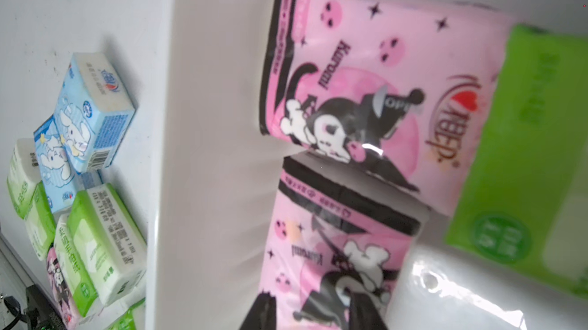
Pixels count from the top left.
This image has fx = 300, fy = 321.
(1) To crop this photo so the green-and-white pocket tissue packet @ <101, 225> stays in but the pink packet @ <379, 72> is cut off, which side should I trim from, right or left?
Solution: right
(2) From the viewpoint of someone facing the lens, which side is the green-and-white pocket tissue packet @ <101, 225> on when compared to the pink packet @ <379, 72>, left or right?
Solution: right
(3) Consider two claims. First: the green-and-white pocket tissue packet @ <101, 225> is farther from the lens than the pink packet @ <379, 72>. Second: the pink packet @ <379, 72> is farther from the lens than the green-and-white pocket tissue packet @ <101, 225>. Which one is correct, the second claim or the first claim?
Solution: the first claim
